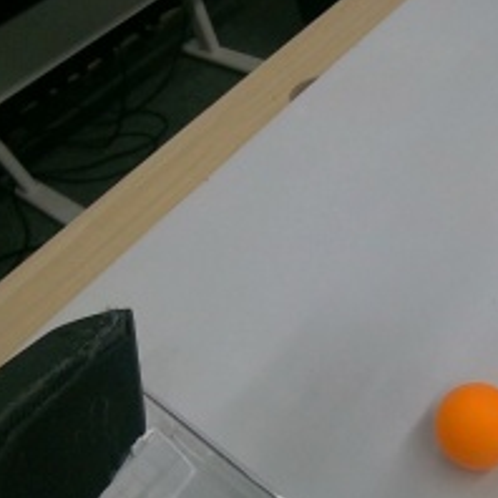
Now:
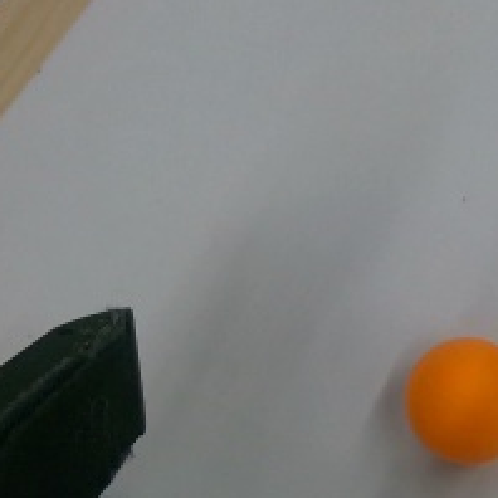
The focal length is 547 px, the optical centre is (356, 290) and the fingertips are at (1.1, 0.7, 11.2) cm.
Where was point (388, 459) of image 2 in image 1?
[416, 467]
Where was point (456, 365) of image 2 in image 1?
[468, 398]
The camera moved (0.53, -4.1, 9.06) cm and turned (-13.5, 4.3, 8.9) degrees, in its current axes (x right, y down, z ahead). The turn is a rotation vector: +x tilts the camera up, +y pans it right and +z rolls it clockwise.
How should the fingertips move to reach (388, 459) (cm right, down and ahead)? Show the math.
In image 1: (416, 467)
Lens distortion: small
Without the rotation = (416, 467) rotated by (13.5, -4.3, -8.9) degrees = (389, 325)
Shift in y = 325 − 459 = -134 px
Pixels from centre = 325 − 290 = 35 px
Depth = (focal length × move down − pixels from centre × move ahead) / shift = (547 × (-4.1) − 35 × 9.06) / (-134) = (-2242.7 − 317.1) / (-134) = -2559.8 / (-134) = 19.1 cm
Right of the camera = (x − centre x) × depth / focal length = (388 − 356) × 19.1 / 547 = 1.1 cm
Down from the camera = (y − centre y) × depth / focal length = (459 − 290) × 19.1 / 547 = 5.9 cm
From the fingertips = (right, down, depth) − fingertips = (1.1, 5.9, 19.1) − (1.1, 0.7, 11.2) = (0.0, 5.2, 7.9) cm
Between the fingers? no
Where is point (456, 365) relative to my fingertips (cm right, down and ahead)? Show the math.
In image 1: (468, 398)
Lens distortion: small
Without the rotation = (468, 398) rotated by (13.5, -4.3, -8.9) degrees = (429, 253)
Shift in y = 253 − 365 = -112 px
Pixels from centre = 253 − 290 = -37 px
Depth = (focal length × move down − pixels from centre × move ahead) / shift = (547 × (-4.1) − (-37) × 9.06) / (-112) = (-2242.7 − (-335.22)) / (-112) = -1907.48 / (-112) = 17.0 cm
Right of the camera = (x − centre x) × depth / focal length = (456 − 356) × 17.0 / 547 = 3.1 cm
Down from the camera = (y − centre y) × depth / focal length = (365 − 290) × 17.0 / 547 = 2.3 cm
From the fingertips = (right, down, depth) − fingertips = (3.1, 2.3, 17.0) − (1.1, 0.7, 11.2) = (2.0, 1.6, 5.8) cm
Between the fingers? no
